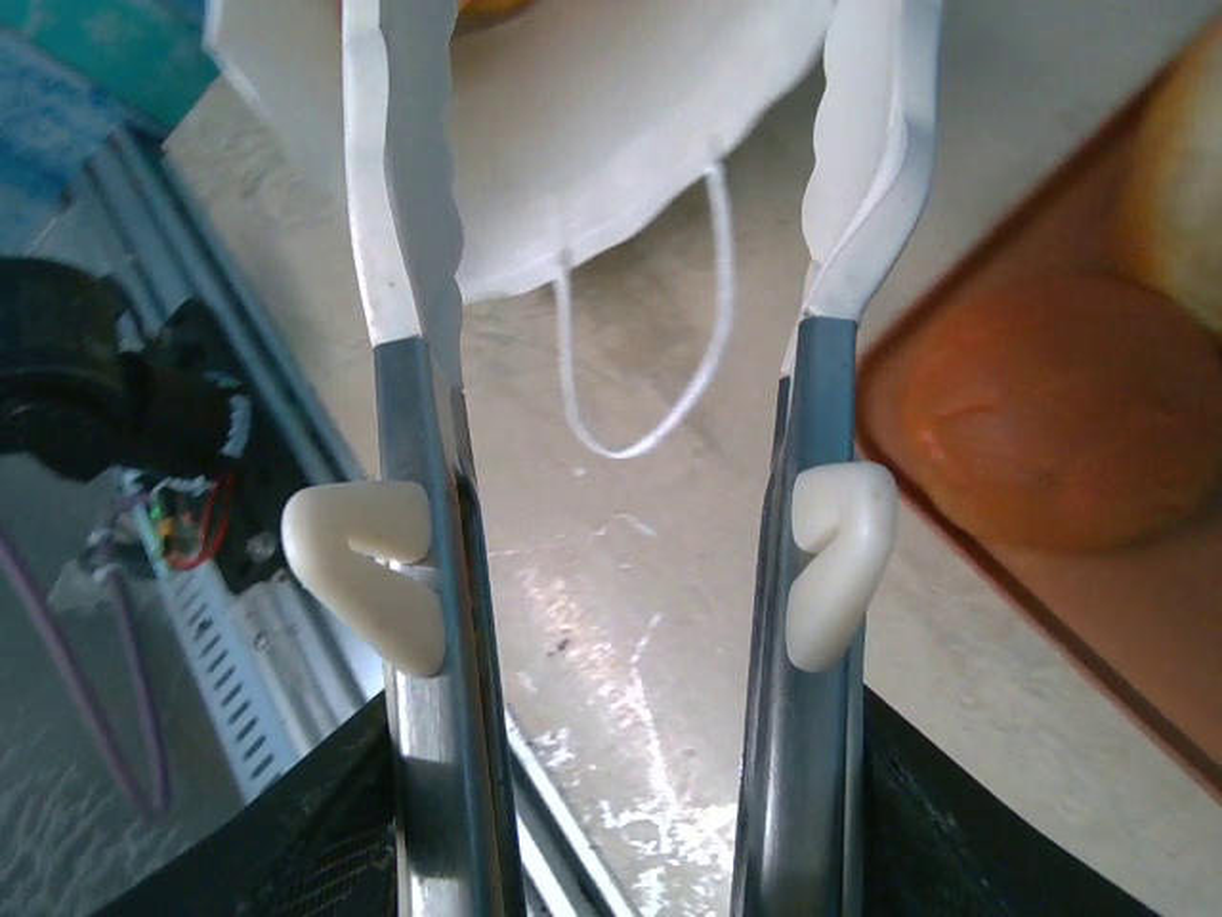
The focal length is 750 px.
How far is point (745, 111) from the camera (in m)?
0.261
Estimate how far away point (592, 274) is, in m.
0.363
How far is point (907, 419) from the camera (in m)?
0.259
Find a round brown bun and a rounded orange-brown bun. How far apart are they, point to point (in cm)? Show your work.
Round brown bun: pixel (1169, 228), depth ≈ 23.2 cm
Rounded orange-brown bun: pixel (1062, 402), depth ≈ 22.0 cm
Offset in the image plane ≈ 6.9 cm
Depth offset = 23.2 - 22.0 = 1.2 cm
Total distance = √(offset in the image plane² + depth offset²) = √(6.9² + 1.2²) = 7.0 cm
